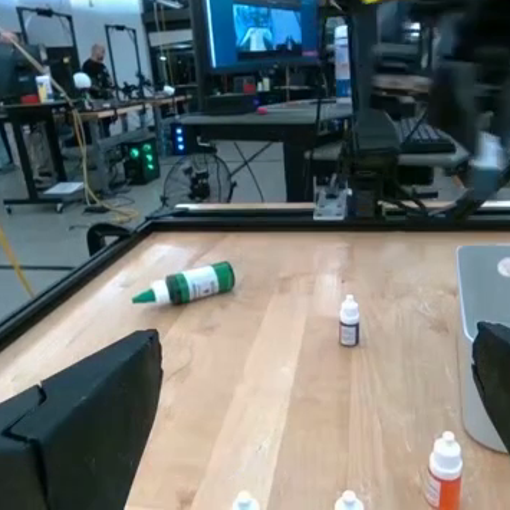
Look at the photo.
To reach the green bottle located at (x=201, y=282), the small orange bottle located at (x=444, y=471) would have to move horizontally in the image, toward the left.
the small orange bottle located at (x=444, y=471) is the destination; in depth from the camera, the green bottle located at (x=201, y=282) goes closer
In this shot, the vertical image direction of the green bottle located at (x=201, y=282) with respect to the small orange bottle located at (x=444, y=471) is up.
